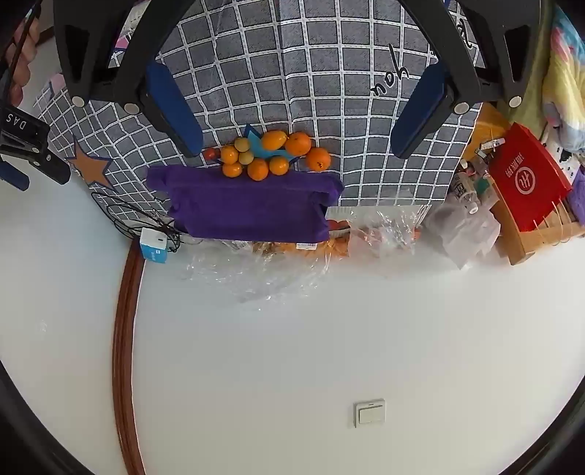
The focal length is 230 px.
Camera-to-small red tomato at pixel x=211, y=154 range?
Close to 35.6 cm.

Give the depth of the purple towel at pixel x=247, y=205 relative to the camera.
About 49.5 cm.

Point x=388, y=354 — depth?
I'd say 51.8 cm.

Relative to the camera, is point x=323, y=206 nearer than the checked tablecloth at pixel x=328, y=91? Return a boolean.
false

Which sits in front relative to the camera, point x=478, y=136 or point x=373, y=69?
Point x=373, y=69 is nearer.

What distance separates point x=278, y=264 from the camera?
It's about 63.5 cm away.

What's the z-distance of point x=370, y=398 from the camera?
Somewhere near 45.3 cm.

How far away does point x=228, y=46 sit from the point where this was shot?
Depth: 21.4 cm.

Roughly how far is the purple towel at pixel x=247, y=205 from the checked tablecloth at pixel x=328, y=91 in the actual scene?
Somewhere around 30.7 cm.

